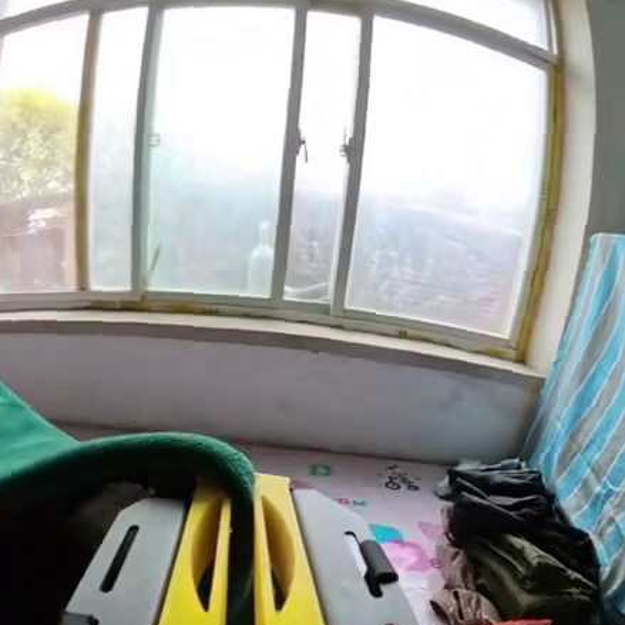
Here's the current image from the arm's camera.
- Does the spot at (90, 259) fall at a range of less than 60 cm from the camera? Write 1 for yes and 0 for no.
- 0
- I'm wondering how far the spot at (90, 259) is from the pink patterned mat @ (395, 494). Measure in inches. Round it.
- 53 in
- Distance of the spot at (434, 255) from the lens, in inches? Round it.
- 59 in
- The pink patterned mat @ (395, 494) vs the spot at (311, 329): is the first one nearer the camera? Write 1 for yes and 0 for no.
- 1
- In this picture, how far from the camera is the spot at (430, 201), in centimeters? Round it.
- 147 cm
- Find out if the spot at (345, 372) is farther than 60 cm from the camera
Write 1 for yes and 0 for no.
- 1
